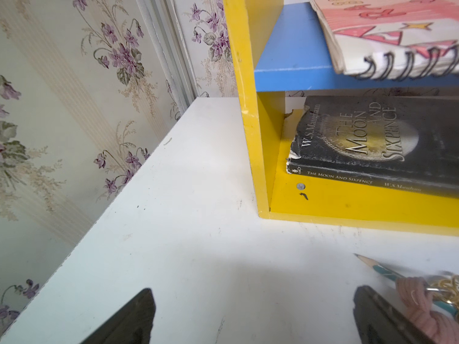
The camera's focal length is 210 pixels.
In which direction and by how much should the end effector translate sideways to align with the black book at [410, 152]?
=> 0.166 m to the right
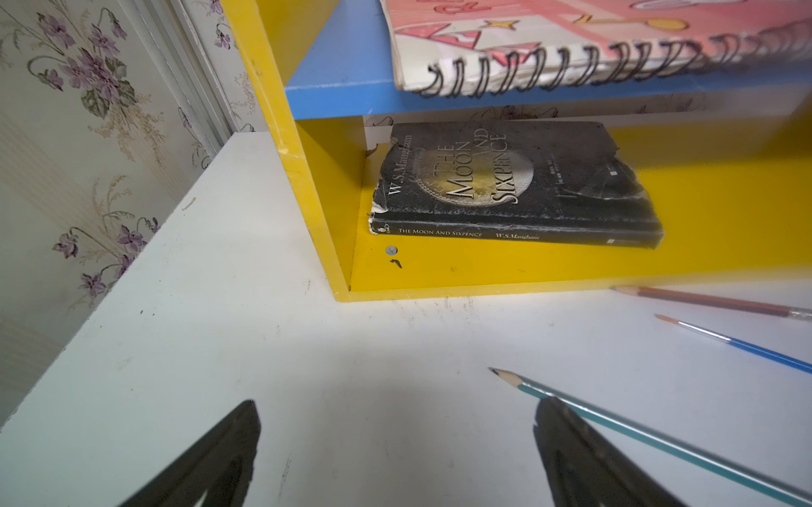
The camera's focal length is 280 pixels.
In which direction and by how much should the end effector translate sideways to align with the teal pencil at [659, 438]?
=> 0.136 m to the right
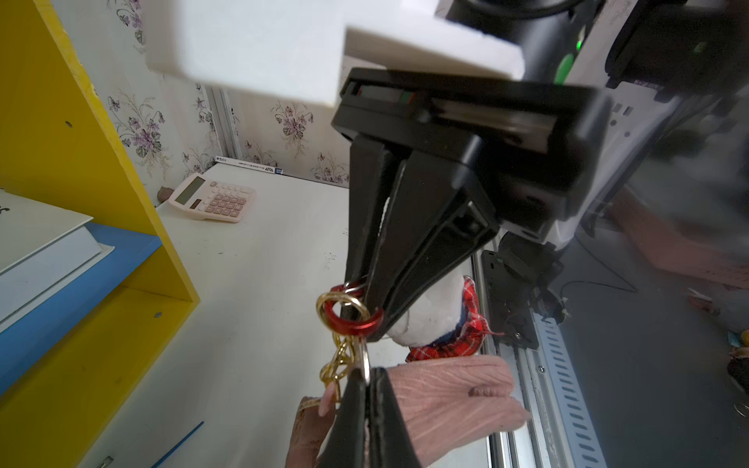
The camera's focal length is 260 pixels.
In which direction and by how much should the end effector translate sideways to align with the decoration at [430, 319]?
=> 0.030 m to the right
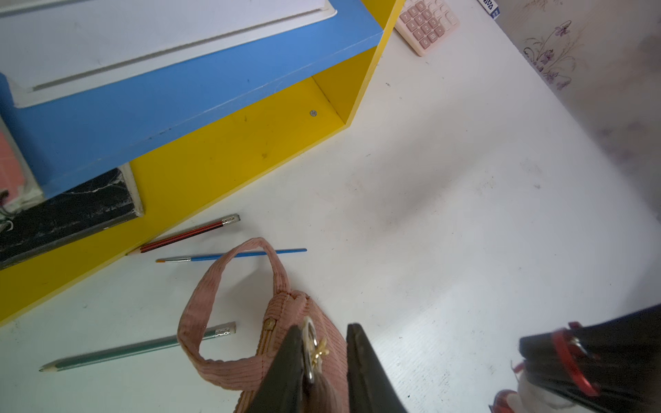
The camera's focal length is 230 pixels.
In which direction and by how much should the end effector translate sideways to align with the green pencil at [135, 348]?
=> 0.188 m to the left
